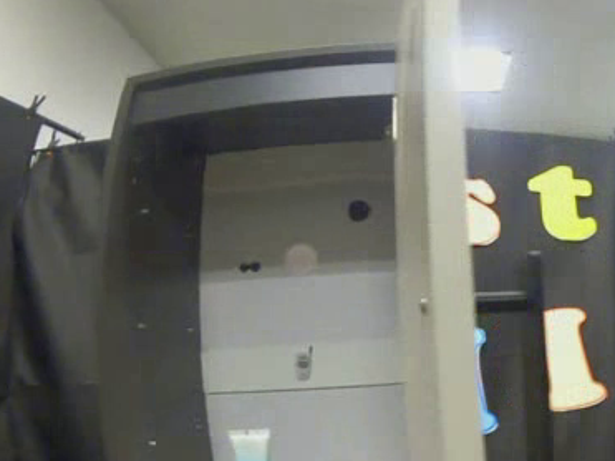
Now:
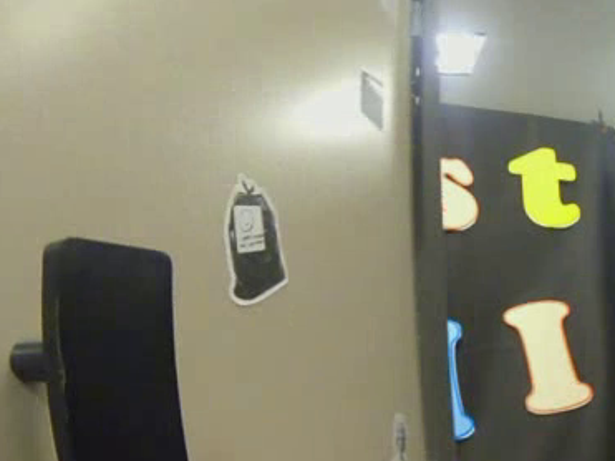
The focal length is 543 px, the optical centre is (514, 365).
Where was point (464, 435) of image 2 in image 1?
[488, 430]
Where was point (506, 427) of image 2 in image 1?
[526, 424]
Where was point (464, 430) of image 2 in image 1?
[488, 426]
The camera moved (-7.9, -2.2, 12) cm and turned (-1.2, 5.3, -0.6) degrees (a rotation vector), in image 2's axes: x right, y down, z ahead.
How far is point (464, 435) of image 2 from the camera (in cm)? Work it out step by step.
Match in image 1: (488, 430)
Lens distortion: too large to triangulate
Depth ~ 134.5 cm
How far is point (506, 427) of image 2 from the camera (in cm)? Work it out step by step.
Match in image 1: (526, 424)
Lens distortion: too large to triangulate
Depth ~ 137.4 cm
